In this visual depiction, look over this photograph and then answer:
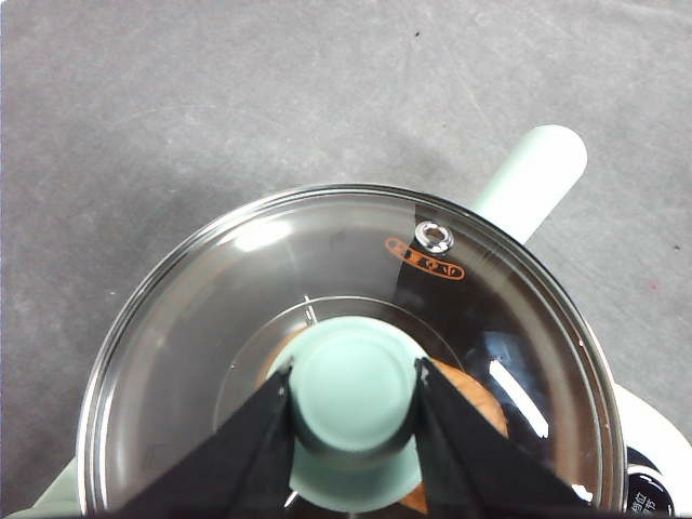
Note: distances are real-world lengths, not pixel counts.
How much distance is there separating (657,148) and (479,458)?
0.378m

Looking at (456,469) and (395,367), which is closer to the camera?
(456,469)

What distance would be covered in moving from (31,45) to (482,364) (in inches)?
16.35

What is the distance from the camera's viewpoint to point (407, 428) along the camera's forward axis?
109 mm

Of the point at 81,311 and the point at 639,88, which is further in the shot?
the point at 639,88

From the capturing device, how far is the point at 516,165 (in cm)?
22.1

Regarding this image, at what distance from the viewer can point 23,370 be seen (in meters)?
0.292

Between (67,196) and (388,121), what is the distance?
0.759ft

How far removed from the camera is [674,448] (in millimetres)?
237

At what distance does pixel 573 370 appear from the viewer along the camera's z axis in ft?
0.532

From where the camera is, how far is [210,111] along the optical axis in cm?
36.6

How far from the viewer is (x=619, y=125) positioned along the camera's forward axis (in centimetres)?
37.8

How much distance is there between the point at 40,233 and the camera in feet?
1.064

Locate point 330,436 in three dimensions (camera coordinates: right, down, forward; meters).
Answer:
(-0.005, 0.038, 0.107)

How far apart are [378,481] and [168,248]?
9.83 inches

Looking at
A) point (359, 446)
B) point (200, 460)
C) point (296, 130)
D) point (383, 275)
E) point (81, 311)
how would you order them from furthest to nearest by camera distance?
point (296, 130), point (81, 311), point (383, 275), point (359, 446), point (200, 460)

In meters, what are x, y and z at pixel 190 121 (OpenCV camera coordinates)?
(-0.120, -0.102, 0.362)
